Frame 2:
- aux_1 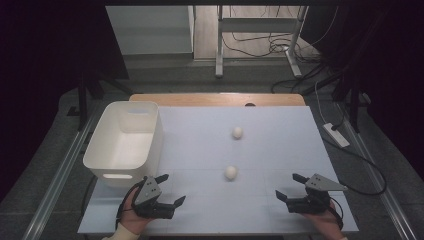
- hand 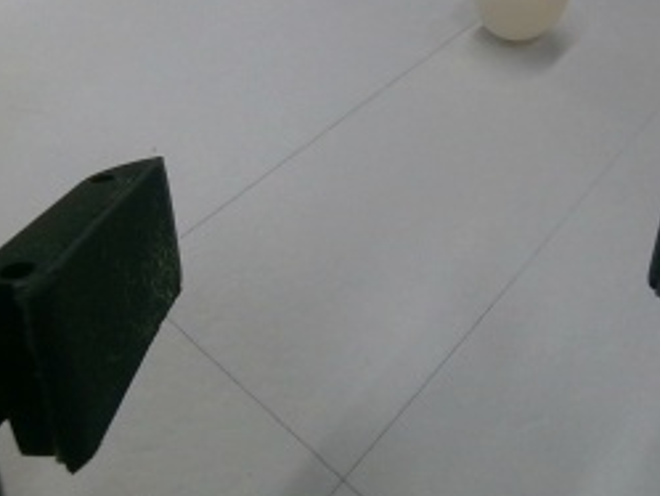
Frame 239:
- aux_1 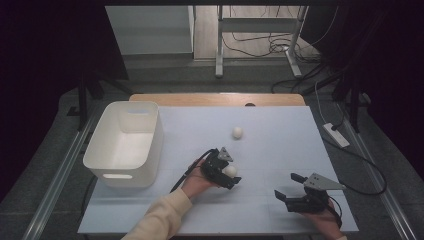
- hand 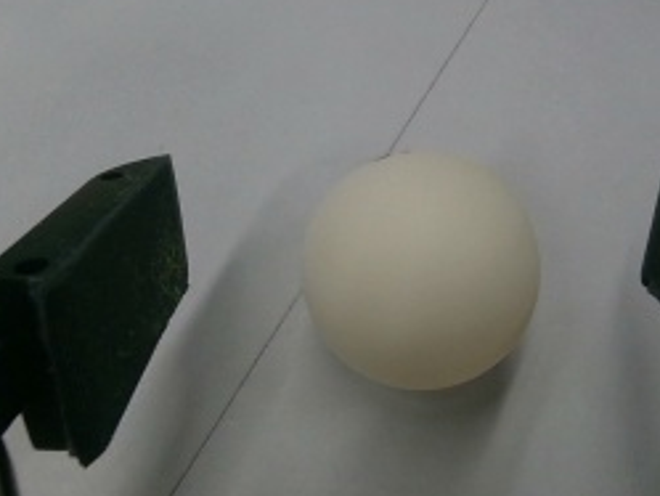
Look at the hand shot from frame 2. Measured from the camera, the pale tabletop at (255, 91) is 23.6 cm away.
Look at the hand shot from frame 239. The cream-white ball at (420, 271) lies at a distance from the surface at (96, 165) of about 8.0 cm.
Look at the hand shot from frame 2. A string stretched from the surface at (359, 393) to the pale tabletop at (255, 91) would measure 13.9 cm.
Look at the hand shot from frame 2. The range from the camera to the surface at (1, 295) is 6.6 cm.
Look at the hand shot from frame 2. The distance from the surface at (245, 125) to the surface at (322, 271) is 7.7 cm.
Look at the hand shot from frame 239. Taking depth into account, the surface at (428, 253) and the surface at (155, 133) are 7.6 cm apart.
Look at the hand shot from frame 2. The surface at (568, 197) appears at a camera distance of 18.6 cm.
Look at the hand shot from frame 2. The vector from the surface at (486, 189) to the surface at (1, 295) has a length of 15.6 cm.
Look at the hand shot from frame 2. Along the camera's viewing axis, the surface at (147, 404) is 15.2 cm out.
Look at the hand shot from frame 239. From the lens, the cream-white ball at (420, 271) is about 8.2 cm away.
